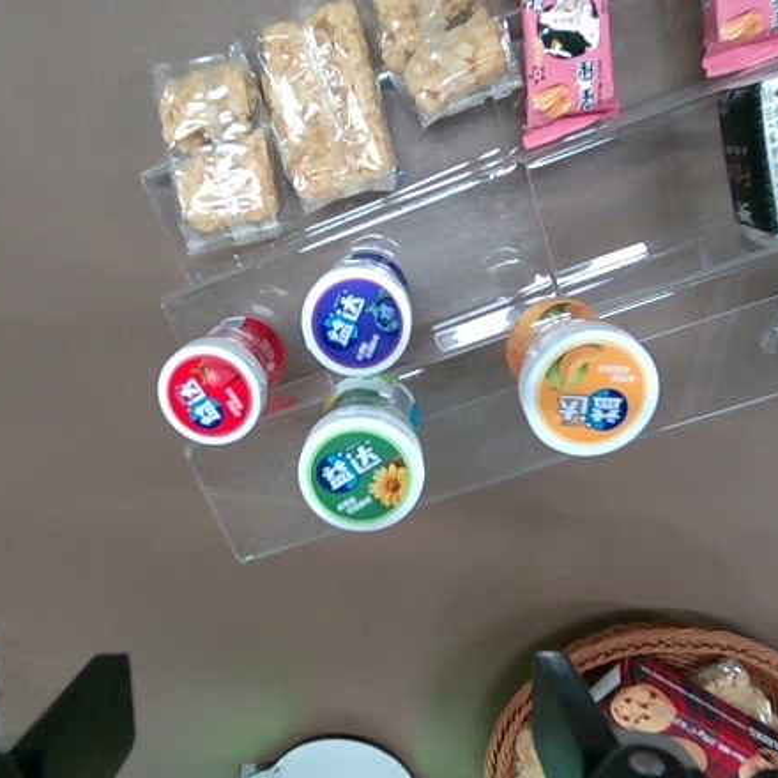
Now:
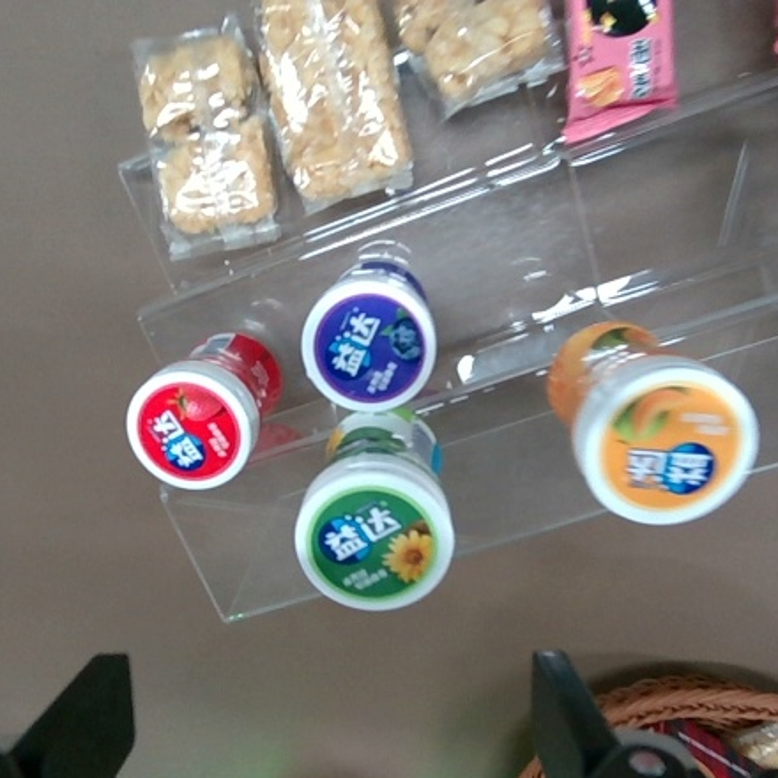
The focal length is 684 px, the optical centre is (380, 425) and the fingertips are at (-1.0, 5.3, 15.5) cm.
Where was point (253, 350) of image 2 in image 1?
[261, 330]
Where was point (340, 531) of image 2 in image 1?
[334, 465]
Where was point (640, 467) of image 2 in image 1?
[569, 409]
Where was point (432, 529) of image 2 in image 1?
[406, 463]
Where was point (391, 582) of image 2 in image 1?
[375, 507]
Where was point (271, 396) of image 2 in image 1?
[277, 370]
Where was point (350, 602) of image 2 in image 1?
[343, 524]
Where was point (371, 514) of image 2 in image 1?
[358, 451]
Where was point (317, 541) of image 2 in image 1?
[315, 474]
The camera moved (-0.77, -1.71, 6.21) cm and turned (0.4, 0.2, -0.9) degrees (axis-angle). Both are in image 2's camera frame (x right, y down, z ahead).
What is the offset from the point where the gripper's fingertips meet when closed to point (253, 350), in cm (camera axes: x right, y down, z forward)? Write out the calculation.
Same point in image 1: (261, 330)
Lens distortion: small
Without the rotation = (261, 330) rotated by (-0.4, -0.2, 0.9) degrees = (260, 333)
Shift in y = 333 − 350 = -17 px
Pixels from centre = 333 − 425 = -92 px
Depth = (focal length × move down − pixels from centre × move ahead) / shift = (684 × (-1.71) − (-92) × 6.21) / (-17) = (-1169.64 − (-571.32)) / (-17) = -598.32 / (-17) = 35.2 cm
Right of the camera = (x − centre x) × depth / focal length = (253 − 380) × 35.2 / 684 = -6.5 cm
Down from the camera = (y − centre y) × depth / focal length = (350 − 425) × 35.2 / 684 = -3.9 cm
From the fingertips = (right, down, depth) − fingertips = (-6.5, -3.9, 35.2) − (-1.0, 5.3, 15.5) = (-5.5, -9.2, 19.7) cm
Would closing now pinch that exact spot? no
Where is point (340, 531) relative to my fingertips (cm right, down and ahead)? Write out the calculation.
Same point in image 1: (334, 465)
Lens distortion: small
Without the rotation = (334, 465) rotated by (-0.4, -0.2, 0.9) degrees = (331, 469)
Shift in y = 469 − 531 = -62 px
Pixels from centre = 469 − 425 = 44 px
Depth = (focal length × move down − pixels from centre × move ahead) / shift = (684 × (-1.71) − 44 × 6.21) / (-62) = (-1169.64 − 273.24) / (-62) = -1442.88 / (-62) = 23.3 cm
Right of the camera = (x − centre x) × depth / focal length = (340 − 380) × 23.3 / 684 = -1.4 cm
Down from the camera = (y − centre y) × depth / focal length = (531 − 425) × 23.3 / 684 = 3.6 cm
From the fingertips = (right, down, depth) − fingertips = (-1.4, 3.6, 23.3) − (-1.0, 5.3, 15.5) = (-0.4, -1.7, 7.8) cm
Would closing now pinch that exact spot? no
